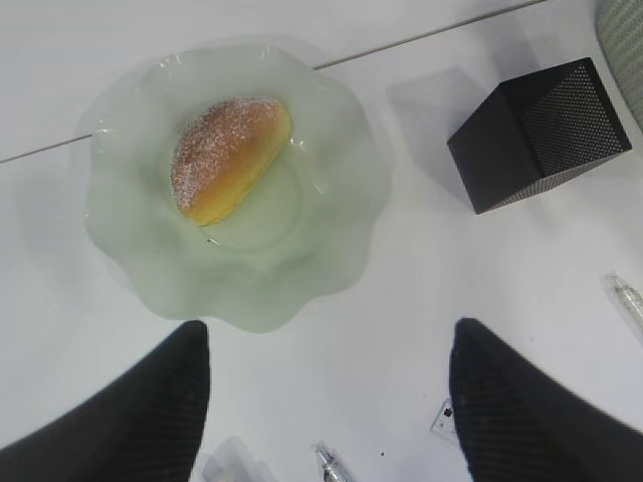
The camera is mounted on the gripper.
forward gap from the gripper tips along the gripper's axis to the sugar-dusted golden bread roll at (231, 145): 25.1 centimetres
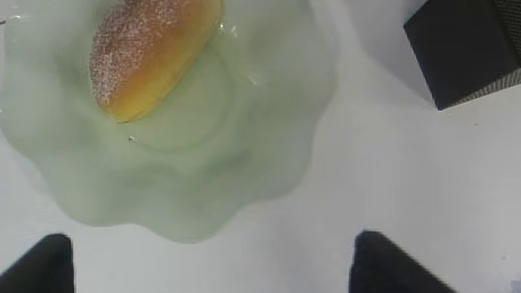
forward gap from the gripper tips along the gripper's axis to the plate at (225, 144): 27.5 centimetres
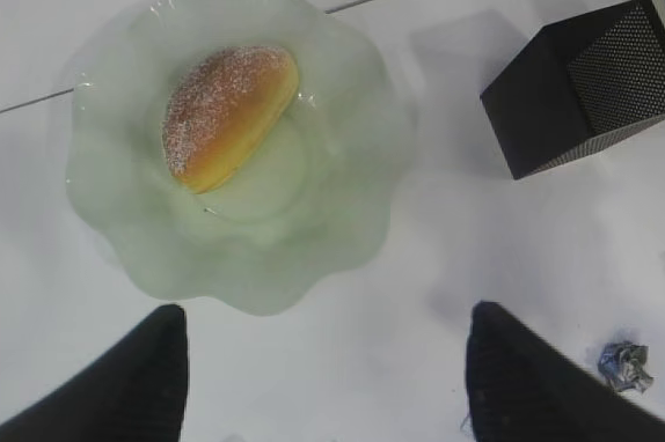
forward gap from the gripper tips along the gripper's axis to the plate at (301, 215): 27.5 centimetres
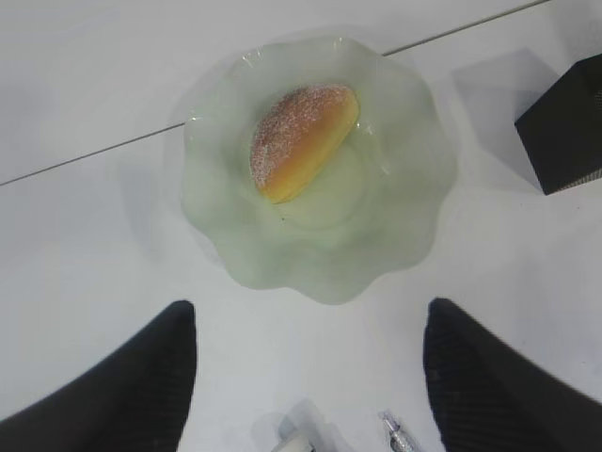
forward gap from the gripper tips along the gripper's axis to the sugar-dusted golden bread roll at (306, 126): 25.8 centimetres
